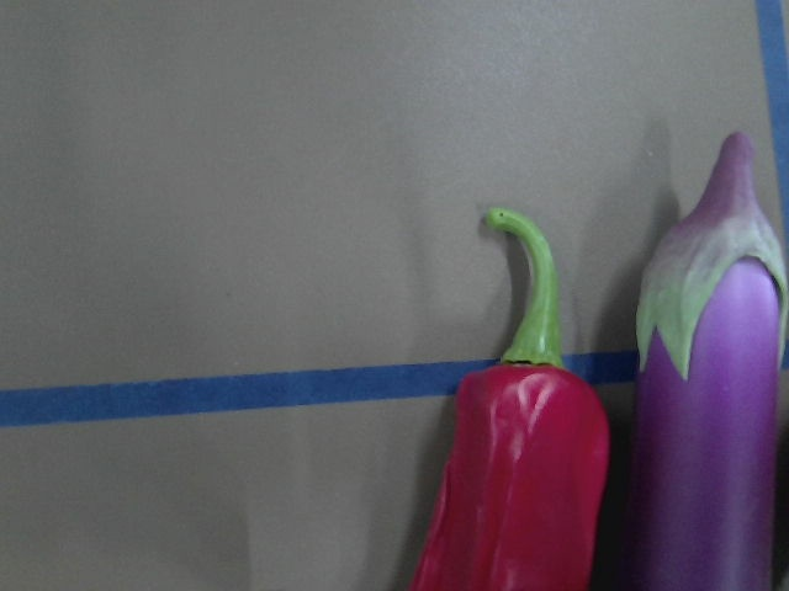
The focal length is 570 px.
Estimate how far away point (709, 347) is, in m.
0.148
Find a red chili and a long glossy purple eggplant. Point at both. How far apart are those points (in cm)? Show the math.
Red chili: at (513, 526), depth ≈ 14.0 cm
Long glossy purple eggplant: at (710, 323), depth ≈ 14.8 cm
Gap across the image ≈ 7.2 cm
Depth gap = 14.8 − 14.0 = 0.8 cm
Straight-line distance = √(gap across the image² + depth gap²) = √(7.2² + 0.8²) = 7.2 cm
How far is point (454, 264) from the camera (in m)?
0.176
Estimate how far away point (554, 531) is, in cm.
14.3
